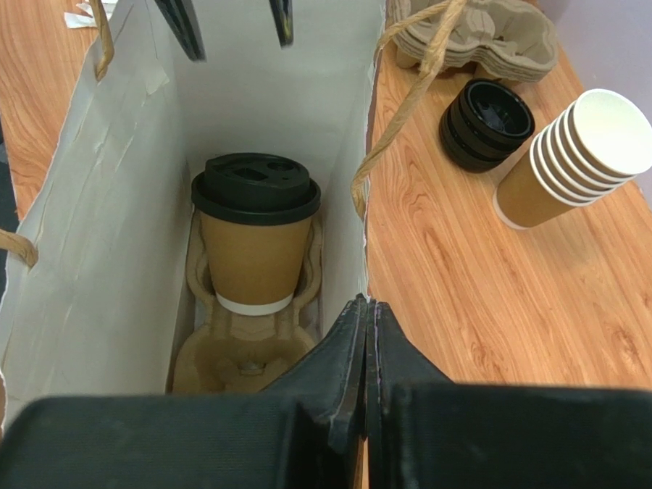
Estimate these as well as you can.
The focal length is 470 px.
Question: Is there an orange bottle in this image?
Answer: no

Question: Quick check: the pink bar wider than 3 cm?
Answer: This photo doesn't show any pink bar.

